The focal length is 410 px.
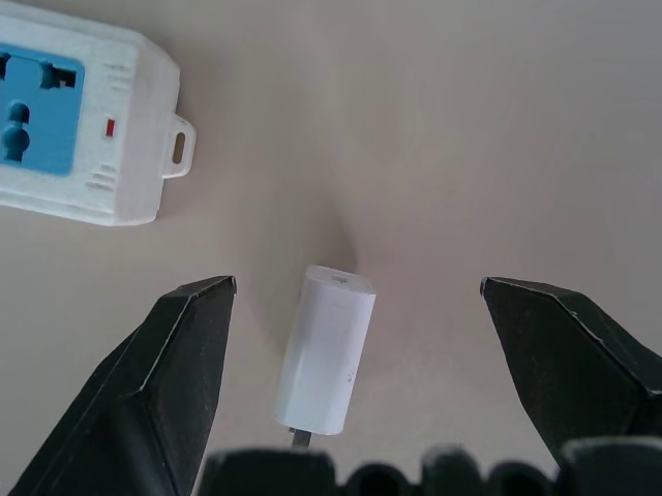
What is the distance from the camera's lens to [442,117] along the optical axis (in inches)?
6.47

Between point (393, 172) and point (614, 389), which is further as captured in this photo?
point (393, 172)

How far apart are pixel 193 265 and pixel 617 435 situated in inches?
5.60

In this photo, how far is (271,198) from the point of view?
0.534 feet

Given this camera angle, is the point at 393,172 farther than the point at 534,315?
Yes

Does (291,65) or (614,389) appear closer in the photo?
(614,389)

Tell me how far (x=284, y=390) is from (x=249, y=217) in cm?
6.7

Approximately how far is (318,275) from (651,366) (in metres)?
0.103

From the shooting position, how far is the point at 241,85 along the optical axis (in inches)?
6.21

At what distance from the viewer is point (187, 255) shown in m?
0.163

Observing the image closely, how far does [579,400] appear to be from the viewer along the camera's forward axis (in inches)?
2.73

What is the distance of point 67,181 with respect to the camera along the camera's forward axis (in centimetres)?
12.7

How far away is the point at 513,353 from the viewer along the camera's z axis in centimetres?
9.0

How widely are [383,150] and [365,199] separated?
0.069 feet

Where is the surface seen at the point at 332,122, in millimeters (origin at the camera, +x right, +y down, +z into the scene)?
(3, -50, 162)

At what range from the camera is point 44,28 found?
4.80 inches

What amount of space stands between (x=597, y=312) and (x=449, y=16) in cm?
13.7

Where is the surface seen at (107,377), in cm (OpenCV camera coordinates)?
(-3.3, 1.9, 6.1)

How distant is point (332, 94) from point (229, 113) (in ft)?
0.135

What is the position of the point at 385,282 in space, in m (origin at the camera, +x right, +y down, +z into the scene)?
(0.024, 0.014, 0.167)

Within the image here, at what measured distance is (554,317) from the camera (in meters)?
0.075
